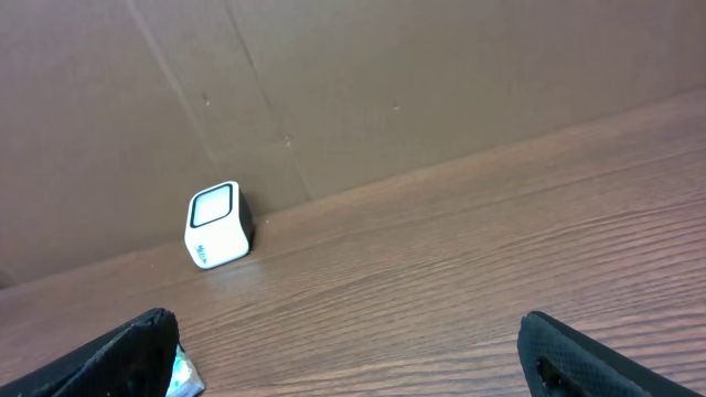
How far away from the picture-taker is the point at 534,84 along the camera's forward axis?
1.808 feet

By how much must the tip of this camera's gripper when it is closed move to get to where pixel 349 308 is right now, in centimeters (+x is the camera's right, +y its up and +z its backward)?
(-0.1, -8.3, -28.5)

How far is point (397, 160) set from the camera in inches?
24.52

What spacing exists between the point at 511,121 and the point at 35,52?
0.785 m

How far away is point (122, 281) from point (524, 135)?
73.6cm

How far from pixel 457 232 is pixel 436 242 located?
0.096 feet

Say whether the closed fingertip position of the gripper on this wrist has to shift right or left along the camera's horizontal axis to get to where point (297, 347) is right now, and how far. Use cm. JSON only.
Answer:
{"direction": "left", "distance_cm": 5.2}

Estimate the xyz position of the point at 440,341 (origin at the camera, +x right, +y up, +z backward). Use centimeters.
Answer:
(7.8, -12.3, -30.5)

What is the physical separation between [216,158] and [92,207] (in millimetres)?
303

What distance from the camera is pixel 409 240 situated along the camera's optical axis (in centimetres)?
45.0

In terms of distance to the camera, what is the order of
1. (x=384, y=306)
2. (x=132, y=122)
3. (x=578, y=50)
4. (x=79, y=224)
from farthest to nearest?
(x=79, y=224) > (x=132, y=122) > (x=578, y=50) > (x=384, y=306)

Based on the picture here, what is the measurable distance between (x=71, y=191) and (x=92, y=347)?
0.809 m

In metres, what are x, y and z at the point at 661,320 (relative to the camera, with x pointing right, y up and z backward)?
(0.227, -0.090, -0.259)

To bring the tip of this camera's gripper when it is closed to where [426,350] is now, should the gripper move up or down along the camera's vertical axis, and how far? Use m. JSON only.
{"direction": "down", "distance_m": 0.095}

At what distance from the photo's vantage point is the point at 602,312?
0.914ft

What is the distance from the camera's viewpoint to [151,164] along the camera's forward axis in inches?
26.01

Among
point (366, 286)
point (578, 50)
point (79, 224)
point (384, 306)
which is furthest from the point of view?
point (79, 224)

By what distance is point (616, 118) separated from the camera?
54.9cm

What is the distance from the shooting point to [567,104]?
0.560m

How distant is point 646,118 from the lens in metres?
0.521

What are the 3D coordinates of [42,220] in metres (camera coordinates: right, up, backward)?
(-0.643, -0.048, -0.741)

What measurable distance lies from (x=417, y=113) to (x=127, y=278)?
22.94 inches

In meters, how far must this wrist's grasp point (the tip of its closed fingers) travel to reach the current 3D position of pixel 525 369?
0.047

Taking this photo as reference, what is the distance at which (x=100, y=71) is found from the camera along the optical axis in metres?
0.588

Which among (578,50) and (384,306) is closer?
(384,306)

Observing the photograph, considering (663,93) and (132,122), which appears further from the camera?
(132,122)

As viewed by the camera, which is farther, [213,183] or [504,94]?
[213,183]
